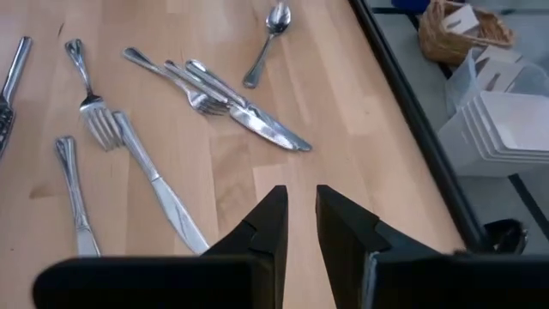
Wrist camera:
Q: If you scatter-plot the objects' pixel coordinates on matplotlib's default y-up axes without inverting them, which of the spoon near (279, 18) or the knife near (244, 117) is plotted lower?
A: the spoon
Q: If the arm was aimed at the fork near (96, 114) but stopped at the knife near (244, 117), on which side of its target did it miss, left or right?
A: right
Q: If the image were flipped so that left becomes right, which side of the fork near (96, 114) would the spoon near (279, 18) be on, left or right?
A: left
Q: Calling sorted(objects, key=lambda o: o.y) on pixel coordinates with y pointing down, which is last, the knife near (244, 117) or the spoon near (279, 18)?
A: the knife
